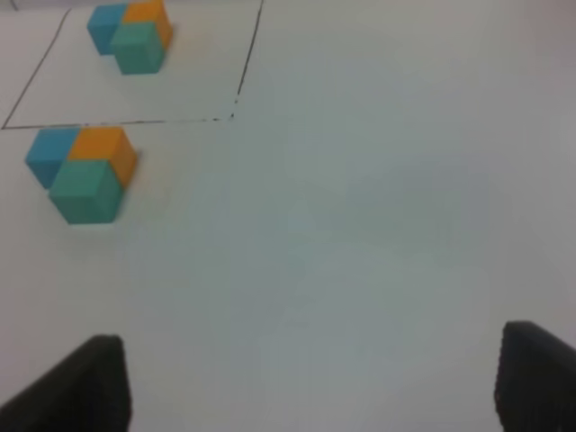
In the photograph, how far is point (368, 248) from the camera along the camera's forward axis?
0.430 metres

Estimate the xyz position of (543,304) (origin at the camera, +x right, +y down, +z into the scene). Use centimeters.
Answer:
(17.6, 6.1, 38.5)

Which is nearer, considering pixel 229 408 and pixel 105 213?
pixel 229 408

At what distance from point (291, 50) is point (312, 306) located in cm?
32.3

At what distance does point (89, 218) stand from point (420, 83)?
1.112 ft

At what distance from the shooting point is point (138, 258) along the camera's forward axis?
0.449 metres

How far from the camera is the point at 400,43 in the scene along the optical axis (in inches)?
23.41

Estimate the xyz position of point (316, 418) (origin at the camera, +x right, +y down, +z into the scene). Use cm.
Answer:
(1.7, 12.9, 35.2)

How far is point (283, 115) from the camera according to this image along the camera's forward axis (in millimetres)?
541

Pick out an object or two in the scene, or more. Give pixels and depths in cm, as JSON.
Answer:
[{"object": "template", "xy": [130, 34], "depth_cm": 58.8}]

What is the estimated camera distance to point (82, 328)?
16.24 inches

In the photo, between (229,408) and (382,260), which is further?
(382,260)

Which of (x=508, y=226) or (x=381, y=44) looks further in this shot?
(x=381, y=44)

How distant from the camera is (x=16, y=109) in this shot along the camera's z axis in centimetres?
59.3

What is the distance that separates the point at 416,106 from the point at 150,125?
263mm

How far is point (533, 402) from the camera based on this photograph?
10.4cm

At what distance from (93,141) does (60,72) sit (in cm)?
19.3

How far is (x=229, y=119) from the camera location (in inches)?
21.54
